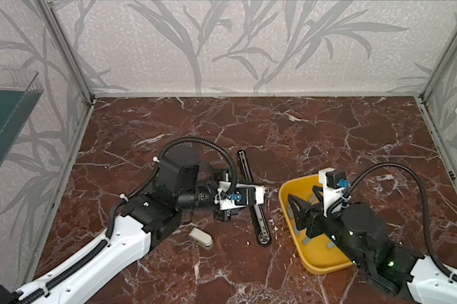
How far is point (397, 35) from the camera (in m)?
1.108
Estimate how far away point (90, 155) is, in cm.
108.2
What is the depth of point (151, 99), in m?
1.247
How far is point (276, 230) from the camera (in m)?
0.927
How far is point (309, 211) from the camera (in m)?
0.718
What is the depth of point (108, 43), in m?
1.109
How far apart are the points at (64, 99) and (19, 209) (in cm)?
37.9
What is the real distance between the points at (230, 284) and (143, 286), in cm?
20.5
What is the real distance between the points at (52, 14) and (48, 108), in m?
0.268
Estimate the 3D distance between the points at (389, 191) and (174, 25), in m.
0.788
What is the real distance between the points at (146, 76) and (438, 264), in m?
0.995
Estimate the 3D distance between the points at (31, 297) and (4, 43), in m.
0.670
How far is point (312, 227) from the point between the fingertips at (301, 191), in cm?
11.0
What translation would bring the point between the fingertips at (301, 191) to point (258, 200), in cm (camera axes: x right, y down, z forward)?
-10.7, -2.0, -19.2
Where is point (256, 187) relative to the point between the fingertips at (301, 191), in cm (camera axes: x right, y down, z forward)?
-11.0, -4.3, -18.7
